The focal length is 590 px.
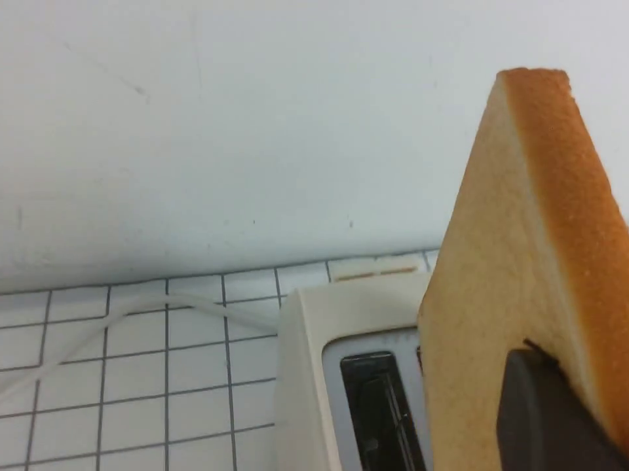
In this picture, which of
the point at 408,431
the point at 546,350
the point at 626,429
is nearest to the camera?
the point at 626,429

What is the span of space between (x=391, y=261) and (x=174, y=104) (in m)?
0.260

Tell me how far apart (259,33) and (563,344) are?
0.331 meters

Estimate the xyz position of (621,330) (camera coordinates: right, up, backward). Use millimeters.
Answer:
(46, -14, -87)

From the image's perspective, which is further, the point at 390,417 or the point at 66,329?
the point at 66,329

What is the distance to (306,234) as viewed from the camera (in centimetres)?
54.2

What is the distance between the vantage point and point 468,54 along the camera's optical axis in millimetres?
418

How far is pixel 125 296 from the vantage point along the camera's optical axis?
1.768ft

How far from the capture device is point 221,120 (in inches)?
16.96

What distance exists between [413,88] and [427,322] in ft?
0.860

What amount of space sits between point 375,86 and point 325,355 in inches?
8.23

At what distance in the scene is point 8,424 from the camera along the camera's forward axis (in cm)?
45.2

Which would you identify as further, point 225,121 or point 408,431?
point 225,121

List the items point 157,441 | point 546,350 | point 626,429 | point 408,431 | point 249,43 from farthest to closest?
point 157,441 > point 249,43 > point 408,431 > point 546,350 > point 626,429

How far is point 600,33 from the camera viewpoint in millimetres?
420

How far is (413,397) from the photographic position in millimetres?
302

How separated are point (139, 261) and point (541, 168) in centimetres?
47.2

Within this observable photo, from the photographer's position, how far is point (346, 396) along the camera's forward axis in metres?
0.306

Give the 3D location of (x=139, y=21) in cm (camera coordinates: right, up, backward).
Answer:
(-10.5, 12.9, -36.6)

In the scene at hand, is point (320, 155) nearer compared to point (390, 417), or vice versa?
point (390, 417)

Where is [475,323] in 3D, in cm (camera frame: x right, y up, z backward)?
(4.2, -2.3, -15.1)

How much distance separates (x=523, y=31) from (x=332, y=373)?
0.274 m

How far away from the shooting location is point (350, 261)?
574mm
